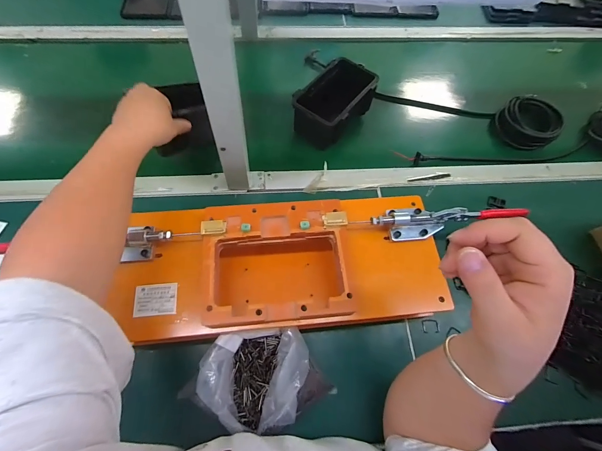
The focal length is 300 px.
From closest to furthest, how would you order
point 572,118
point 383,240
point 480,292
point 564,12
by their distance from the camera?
point 480,292
point 383,240
point 572,118
point 564,12

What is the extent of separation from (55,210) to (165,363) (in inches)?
10.81

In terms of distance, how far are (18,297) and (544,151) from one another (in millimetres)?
865

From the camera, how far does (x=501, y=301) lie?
201mm

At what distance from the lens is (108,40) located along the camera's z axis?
0.727 meters

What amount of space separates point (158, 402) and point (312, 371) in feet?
0.743

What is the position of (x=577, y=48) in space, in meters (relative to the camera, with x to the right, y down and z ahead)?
(1.377, -0.882, 1.495)

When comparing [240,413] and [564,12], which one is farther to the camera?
[564,12]

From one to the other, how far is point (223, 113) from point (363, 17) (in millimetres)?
629

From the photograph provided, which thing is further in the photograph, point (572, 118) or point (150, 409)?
point (572, 118)

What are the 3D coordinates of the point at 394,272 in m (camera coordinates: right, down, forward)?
(0.135, 0.068, 0.431)

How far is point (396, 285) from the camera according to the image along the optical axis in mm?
428

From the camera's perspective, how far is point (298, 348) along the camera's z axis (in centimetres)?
40.2

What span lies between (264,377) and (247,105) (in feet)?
2.359

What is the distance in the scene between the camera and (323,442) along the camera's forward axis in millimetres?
359

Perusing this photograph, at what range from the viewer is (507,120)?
647 mm

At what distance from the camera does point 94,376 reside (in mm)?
236

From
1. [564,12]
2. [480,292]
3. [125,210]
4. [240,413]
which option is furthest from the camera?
[564,12]

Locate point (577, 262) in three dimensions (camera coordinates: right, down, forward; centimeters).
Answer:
(48.0, 6.3, 52.5)

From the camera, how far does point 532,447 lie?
769 mm

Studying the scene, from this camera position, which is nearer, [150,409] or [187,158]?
[150,409]

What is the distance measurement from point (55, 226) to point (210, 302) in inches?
6.97

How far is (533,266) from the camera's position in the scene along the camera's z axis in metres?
0.199
